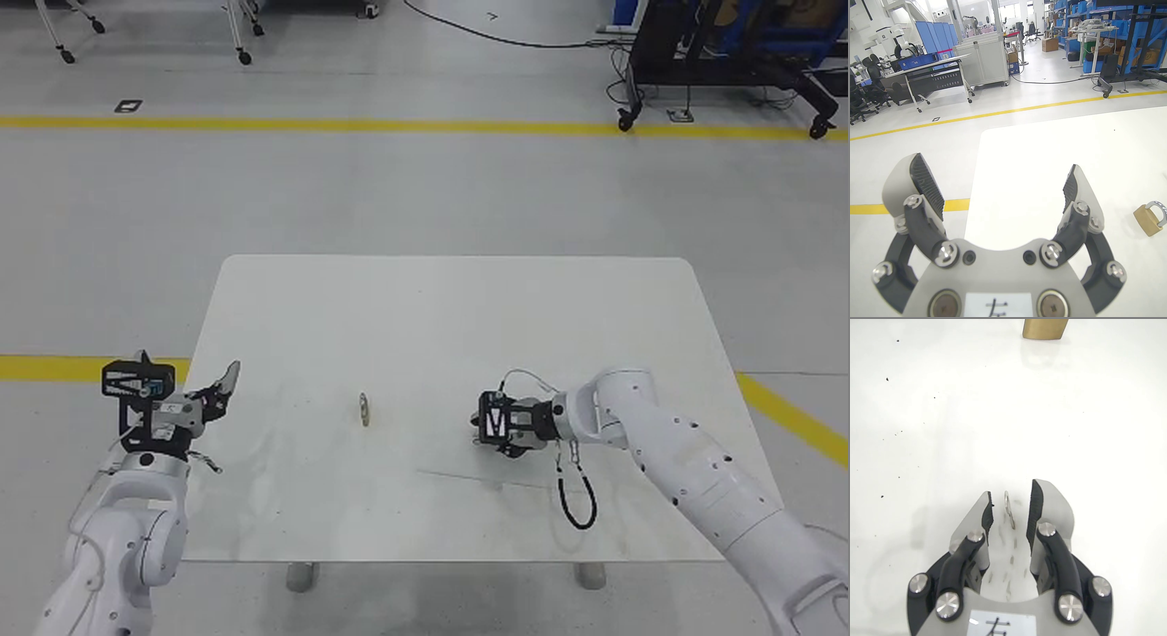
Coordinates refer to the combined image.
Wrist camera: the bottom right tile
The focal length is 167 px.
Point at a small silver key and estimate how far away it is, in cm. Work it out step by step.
Location: (1009, 512)
Endpoints: (1004, 491), (1013, 529)
Span in pixels = √((1013 − 1004)² + (529 − 491)²) = 39 px
Actual span ≈ 3.4 cm
Depth = focal length × actual span / span in pixels = 167 × 3.4 / 39 = 14.6 cm
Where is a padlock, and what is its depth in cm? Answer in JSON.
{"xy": [1044, 327], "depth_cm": 16.6}
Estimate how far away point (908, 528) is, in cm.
14.0
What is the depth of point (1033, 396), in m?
0.167
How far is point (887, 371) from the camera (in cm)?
16.2
